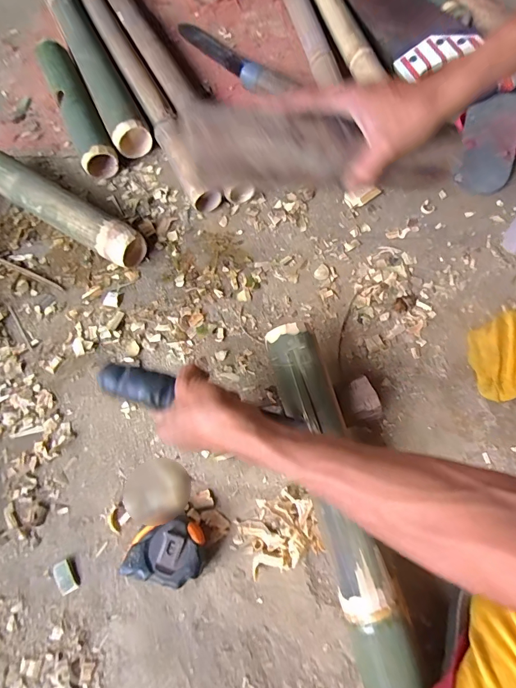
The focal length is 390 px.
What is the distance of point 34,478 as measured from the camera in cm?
42.4

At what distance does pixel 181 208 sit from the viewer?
53.9 centimetres

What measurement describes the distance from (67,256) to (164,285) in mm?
144

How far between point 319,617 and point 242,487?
5.26 inches

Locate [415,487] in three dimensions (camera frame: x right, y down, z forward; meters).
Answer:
(0.090, 0.081, 0.225)

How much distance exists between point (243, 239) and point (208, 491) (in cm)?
31.2

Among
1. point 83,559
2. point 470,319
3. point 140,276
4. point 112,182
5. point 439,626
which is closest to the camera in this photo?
point 439,626

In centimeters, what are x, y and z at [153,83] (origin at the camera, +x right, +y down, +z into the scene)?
(-15.1, -37.6, 55.3)

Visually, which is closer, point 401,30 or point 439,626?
point 439,626

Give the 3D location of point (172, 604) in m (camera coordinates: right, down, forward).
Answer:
(-0.080, 0.241, 0.379)

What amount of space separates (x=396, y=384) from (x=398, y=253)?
17.3 centimetres

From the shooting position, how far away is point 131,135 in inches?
20.84

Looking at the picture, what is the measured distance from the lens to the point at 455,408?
0.43m

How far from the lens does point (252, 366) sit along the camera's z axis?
46.0cm

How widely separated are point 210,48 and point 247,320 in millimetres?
474

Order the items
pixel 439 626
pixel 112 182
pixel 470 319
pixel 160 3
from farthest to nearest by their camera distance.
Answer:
pixel 160 3
pixel 112 182
pixel 470 319
pixel 439 626

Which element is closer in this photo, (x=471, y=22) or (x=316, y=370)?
(x=316, y=370)

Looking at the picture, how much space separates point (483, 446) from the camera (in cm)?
41.7

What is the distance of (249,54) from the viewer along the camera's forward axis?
614 mm

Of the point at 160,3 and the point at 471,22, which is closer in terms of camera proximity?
the point at 471,22

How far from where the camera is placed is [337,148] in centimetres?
34.3

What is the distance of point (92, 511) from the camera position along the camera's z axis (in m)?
0.41

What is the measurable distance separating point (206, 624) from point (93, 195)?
0.54 meters
